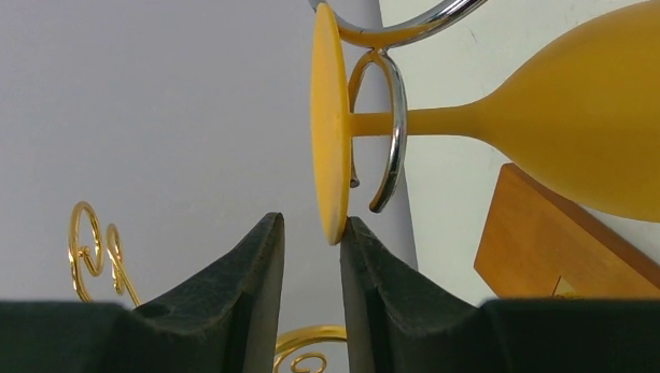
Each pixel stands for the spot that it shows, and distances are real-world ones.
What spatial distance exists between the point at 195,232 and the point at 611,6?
1.571 ft

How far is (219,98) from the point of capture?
596 mm

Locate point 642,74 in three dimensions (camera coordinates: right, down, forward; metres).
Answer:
(0.081, -0.029, 0.120)

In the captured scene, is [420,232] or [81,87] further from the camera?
[420,232]

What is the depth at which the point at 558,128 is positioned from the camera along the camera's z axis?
0.128 meters

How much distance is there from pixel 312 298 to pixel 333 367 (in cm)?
9.2

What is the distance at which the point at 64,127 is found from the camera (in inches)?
21.19

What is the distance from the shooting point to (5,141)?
1.702ft

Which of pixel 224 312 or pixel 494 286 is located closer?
pixel 224 312

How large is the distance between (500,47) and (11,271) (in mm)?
565

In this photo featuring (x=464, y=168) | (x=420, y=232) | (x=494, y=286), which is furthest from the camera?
(x=420, y=232)

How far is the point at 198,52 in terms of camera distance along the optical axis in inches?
23.31

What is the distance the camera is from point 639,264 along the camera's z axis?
1.008 feet

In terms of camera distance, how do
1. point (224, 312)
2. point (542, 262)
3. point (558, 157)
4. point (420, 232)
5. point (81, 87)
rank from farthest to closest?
1. point (420, 232)
2. point (81, 87)
3. point (542, 262)
4. point (558, 157)
5. point (224, 312)

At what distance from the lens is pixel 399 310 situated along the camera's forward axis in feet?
0.246

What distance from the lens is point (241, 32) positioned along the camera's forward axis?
611 mm

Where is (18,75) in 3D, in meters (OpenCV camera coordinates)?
(-0.362, -0.129, 0.526)

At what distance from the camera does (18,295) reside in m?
0.515

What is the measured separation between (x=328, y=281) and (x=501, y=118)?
51.2 centimetres

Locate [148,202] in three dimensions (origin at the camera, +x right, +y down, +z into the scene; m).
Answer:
(-0.220, 0.019, 0.562)

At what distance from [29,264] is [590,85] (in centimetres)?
58.0

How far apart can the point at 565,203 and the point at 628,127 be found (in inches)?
10.30
